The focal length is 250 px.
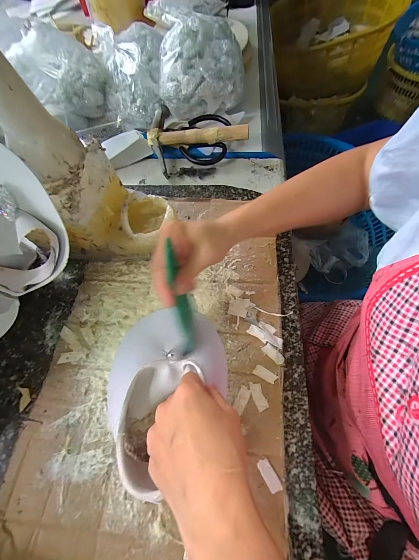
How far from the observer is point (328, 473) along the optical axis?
32.5 centimetres

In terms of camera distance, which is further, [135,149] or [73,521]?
[135,149]

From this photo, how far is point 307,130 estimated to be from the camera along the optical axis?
1394mm

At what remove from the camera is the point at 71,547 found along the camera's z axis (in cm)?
22.7

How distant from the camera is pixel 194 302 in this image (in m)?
0.32

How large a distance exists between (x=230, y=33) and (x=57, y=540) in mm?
797

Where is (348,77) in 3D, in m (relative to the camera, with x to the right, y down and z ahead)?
(0.681, -0.990, 1.222)

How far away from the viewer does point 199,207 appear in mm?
391

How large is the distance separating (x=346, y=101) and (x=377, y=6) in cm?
41.6

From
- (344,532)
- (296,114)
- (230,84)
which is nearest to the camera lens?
(344,532)

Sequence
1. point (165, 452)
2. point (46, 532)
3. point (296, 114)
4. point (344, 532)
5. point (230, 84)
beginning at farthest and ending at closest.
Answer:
point (296, 114)
point (230, 84)
point (344, 532)
point (46, 532)
point (165, 452)

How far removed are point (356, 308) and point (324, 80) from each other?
135.5 centimetres

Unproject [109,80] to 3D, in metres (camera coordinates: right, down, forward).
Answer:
(-0.193, -0.384, 0.480)

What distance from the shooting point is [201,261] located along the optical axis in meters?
0.25

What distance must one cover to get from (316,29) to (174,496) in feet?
6.03

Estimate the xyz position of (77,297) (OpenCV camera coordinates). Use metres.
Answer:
(-0.178, 0.023, 0.336)

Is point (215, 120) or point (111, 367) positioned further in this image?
point (215, 120)

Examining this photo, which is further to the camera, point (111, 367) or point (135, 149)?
point (135, 149)

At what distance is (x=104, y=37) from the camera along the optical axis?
478 mm

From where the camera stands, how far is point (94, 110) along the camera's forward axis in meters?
0.49

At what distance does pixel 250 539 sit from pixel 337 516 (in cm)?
25.3

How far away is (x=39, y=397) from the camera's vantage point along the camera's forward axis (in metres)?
0.28

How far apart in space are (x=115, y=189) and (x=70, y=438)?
29.4 centimetres
